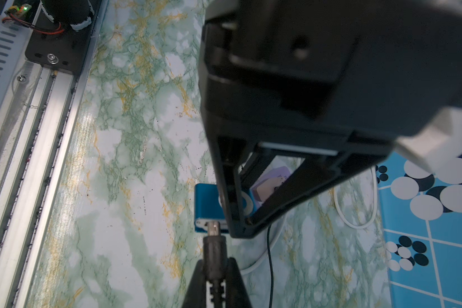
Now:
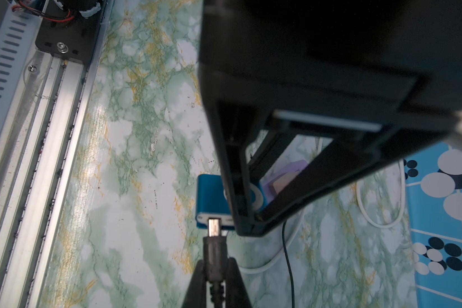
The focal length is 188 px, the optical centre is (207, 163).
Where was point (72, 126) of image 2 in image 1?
[61, 134]
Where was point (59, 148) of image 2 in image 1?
[47, 156]
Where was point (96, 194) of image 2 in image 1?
[84, 202]
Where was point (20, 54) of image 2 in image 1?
[9, 63]
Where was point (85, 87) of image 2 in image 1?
[74, 96]
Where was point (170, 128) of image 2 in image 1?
[159, 137]
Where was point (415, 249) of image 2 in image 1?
[387, 248]
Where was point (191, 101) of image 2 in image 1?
[179, 111]
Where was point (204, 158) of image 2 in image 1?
[191, 165]
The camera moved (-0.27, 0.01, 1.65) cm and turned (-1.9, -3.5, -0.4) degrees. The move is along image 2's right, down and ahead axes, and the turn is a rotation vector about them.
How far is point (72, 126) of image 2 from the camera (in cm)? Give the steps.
Match in image 1: (61, 134)
Lens distortion: small
Corrected for the turn = (61, 134) rotated by (1.9, 3.5, 0.4) degrees = (78, 128)
Parallax in x = 78 - 72 = 6 px, too small to triangulate
Depth by eye ≈ 28.2 cm
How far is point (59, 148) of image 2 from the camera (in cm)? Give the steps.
Match in image 1: (47, 156)
Lens distortion: small
Corrected for the turn = (47, 156) rotated by (1.9, 3.5, 0.4) degrees = (66, 149)
Parallax in x = 66 - 59 = 7 px, too small to triangulate
Depth by eye ≈ 26.6 cm
